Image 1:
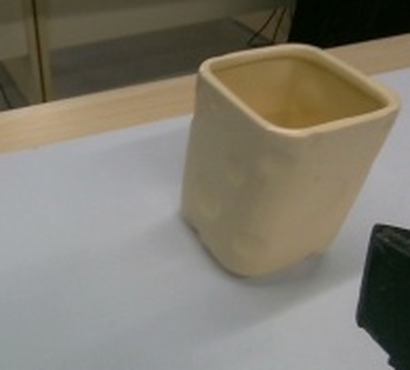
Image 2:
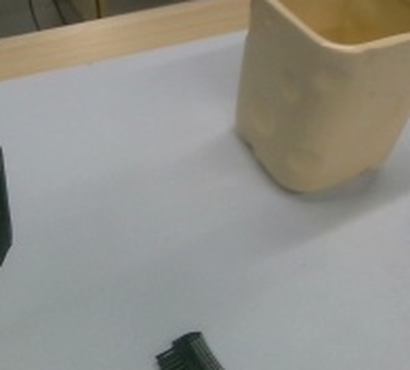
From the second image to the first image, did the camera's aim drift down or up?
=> up
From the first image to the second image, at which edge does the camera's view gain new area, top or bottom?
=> bottom
